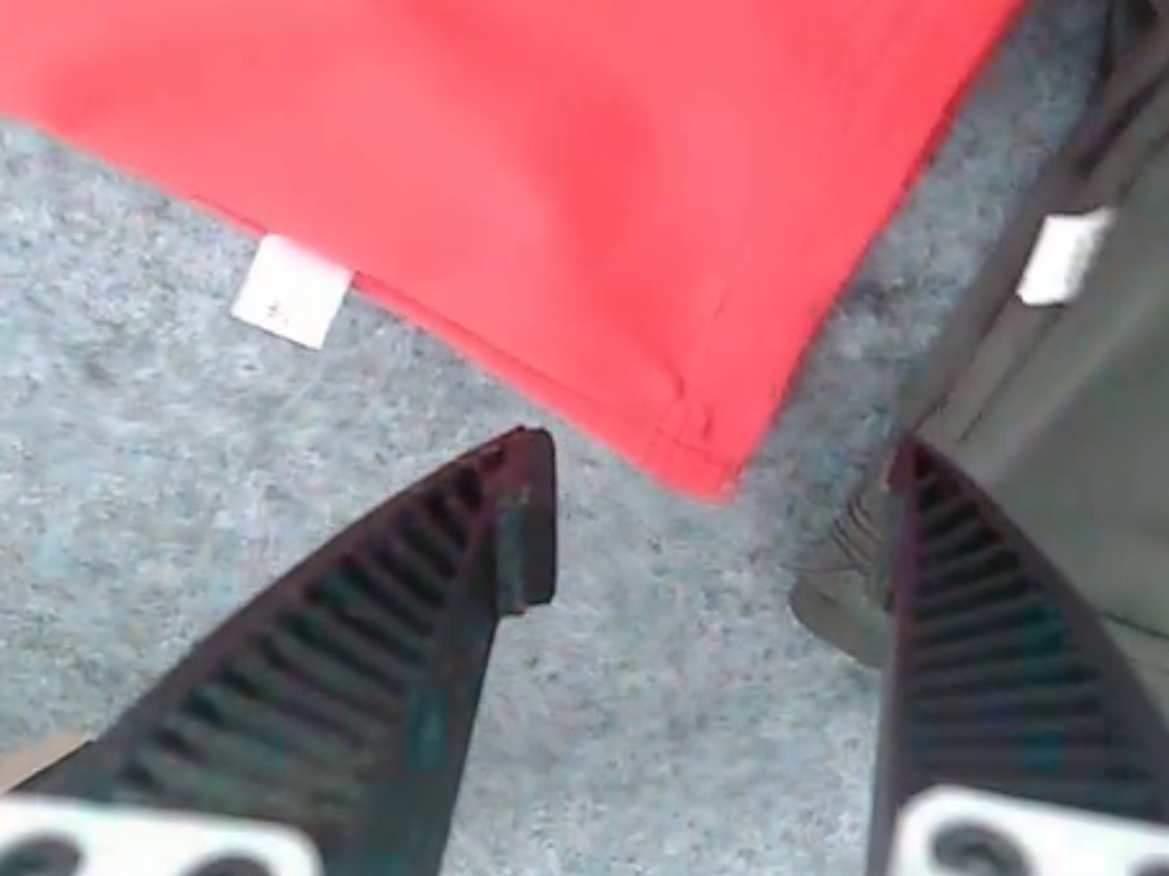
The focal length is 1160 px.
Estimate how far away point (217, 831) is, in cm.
7.3
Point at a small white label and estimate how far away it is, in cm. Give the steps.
Position in the image: (291, 294)
Endpoints: (248, 274), (335, 312)
Span in pixels = √((335 - 248)² + (312 - 274)²) = 95 px
True span ≈ 1.7 cm
Distance from the camera = focal length × true span / span in pixels = 1160 × 1.7 / 95 = 20.8 cm
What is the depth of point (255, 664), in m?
0.09
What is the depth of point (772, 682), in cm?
24.6
